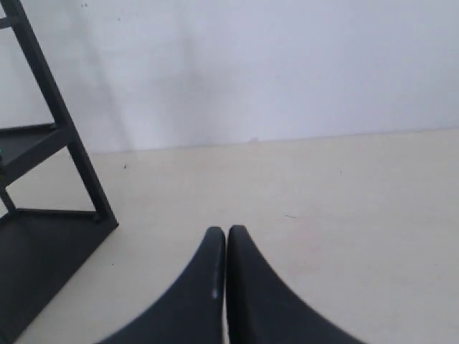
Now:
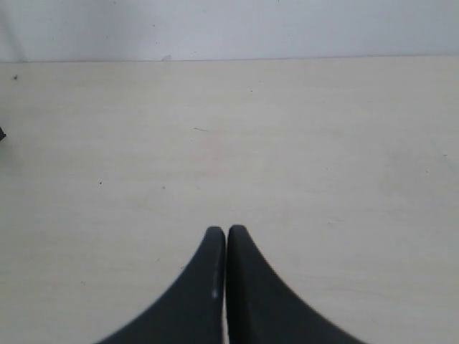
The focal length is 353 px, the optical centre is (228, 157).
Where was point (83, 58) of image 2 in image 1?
[180, 145]
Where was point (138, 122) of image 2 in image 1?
[231, 208]
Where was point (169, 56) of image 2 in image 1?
[256, 139]
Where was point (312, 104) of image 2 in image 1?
[409, 185]
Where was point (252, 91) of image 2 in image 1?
[341, 171]
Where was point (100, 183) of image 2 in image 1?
hidden
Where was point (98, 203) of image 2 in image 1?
hidden
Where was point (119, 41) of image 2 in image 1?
[211, 129]
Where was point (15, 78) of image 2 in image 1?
[125, 167]
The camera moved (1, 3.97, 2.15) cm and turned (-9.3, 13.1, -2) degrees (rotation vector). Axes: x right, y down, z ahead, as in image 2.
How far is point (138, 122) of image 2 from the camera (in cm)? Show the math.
Match in image 1: (231, 208)
Lens distortion: small
Corrected for the turn = (231, 208) rotated by (9.3, -13.1, 2) degrees = (148, 149)
Shift in y = 149 - 122 = 27 px
Pixels from centre = 149 - 157 = -8 px
Depth = (focal length · move down - pixels from centre · move ahead) / shift = (353 · 3.97 - (-8) · 2.15) / 27 = (1401.41 - (-17.2)) / 27 = 1418.61 / 27 = 52.5 cm
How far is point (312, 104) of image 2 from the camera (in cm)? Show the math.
Match in image 1: (409, 185)
Lens distortion: small
Corrected for the turn = (409, 185) rotated by (9.3, -13.1, 2) degrees = (316, 132)
Shift in y = 132 - 104 = 28 px
Pixels from centre = 132 - 157 = -25 px
Depth = (focal length · move down - pixels from centre · move ahead) / shift = (353 · 3.97 - (-25) · 2.15) / 28 = (1401.41 - (-53.75)) / 28 = 1455.16 / 28 = 52.0 cm
